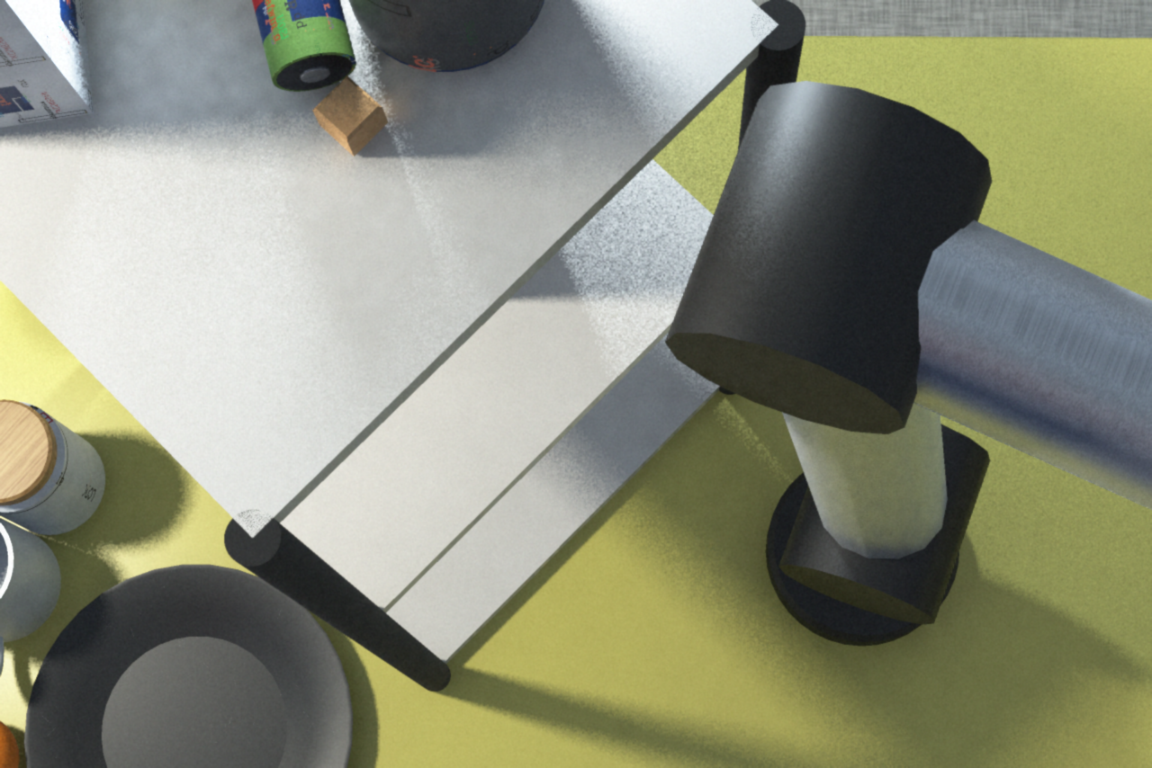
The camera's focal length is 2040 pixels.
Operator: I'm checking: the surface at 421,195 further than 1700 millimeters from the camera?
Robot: no
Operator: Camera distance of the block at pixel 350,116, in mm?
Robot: roughly 772 millimeters
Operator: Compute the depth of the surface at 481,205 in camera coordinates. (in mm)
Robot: roughly 782 millimeters
